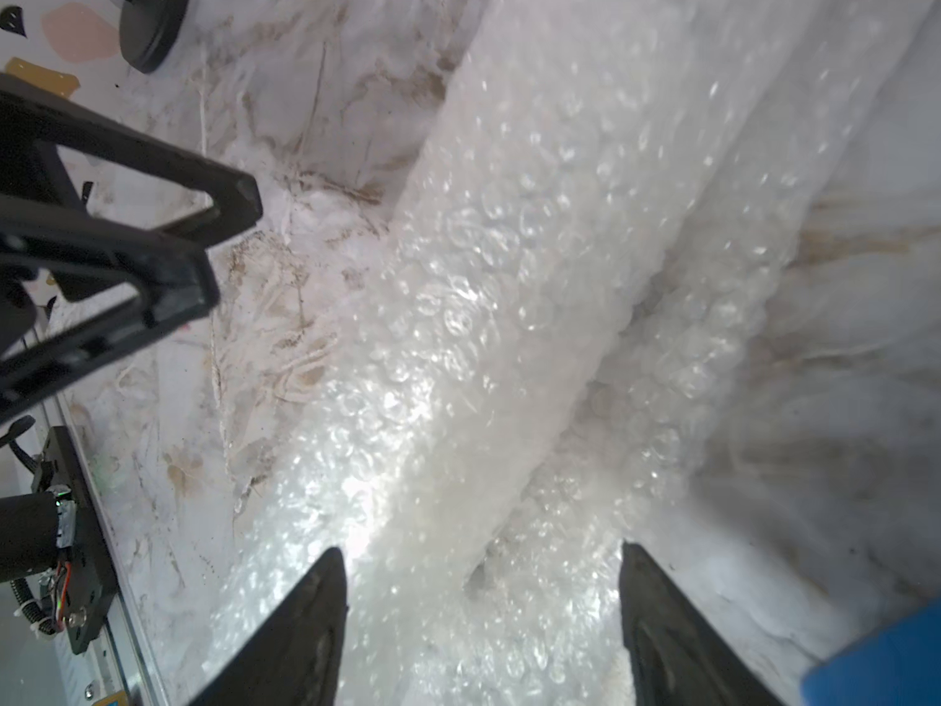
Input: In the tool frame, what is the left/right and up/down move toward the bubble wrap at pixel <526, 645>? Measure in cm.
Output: right by 1.5 cm; down by 7.8 cm
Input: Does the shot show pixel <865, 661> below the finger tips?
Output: yes
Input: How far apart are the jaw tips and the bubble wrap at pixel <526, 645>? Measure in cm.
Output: 8.4 cm
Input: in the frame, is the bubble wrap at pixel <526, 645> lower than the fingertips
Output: yes
